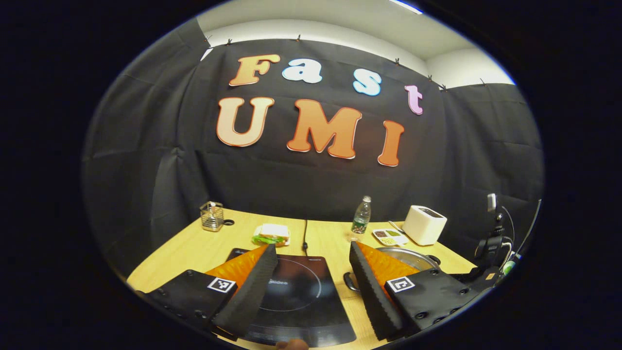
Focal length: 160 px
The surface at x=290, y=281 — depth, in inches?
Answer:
10.1 inches.
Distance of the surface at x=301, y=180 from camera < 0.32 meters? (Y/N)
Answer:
N.
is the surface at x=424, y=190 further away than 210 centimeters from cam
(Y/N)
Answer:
N.
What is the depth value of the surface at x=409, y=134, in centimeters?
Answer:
80.6 centimeters.
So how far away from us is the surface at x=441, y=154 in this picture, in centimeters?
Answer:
86.2 centimeters.
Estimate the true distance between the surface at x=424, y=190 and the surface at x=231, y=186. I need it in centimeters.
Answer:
122.3 centimeters.
